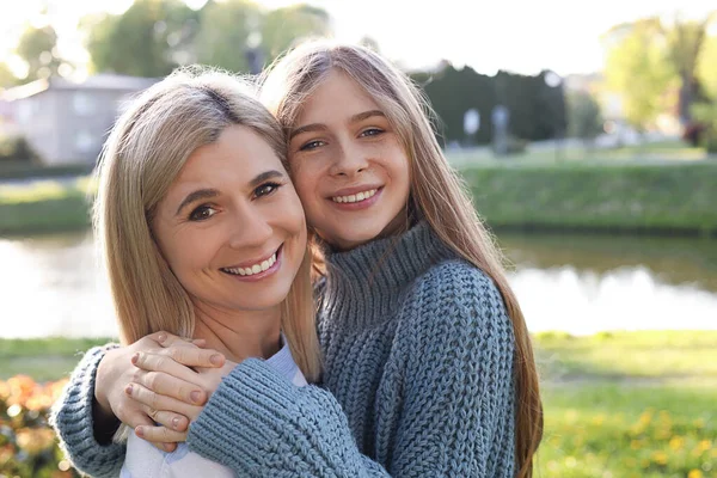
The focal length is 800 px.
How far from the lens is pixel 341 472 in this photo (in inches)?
65.0

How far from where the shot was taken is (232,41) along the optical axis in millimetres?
39719

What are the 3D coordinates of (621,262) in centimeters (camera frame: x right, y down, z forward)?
(483, 43, 1459)

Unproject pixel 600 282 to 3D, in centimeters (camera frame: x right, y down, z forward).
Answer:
(390, 70, 1284)

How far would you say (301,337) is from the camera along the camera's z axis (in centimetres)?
216

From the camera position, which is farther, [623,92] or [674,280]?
[623,92]

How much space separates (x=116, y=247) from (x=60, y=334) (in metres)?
9.06

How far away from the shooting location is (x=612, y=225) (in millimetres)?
18281

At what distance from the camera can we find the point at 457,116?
32.8 meters

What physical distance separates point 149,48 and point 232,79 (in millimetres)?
45669

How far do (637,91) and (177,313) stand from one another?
107 ft

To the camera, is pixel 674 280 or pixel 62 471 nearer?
pixel 62 471

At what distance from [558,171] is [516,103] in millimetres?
14072

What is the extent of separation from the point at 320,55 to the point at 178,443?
43.9 inches

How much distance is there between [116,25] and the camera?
145 feet

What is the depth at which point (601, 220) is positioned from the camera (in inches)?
728

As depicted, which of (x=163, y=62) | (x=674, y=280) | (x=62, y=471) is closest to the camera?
(x=62, y=471)

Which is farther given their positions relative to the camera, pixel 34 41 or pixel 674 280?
pixel 34 41

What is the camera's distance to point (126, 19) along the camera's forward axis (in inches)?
1748

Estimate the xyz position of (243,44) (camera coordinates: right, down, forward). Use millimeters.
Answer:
(-5559, -9361, 38406)

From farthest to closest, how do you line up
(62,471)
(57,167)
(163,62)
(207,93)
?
(163,62) > (57,167) > (62,471) > (207,93)

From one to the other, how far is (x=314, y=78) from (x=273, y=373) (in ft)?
2.76

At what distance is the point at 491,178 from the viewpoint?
20.7 meters
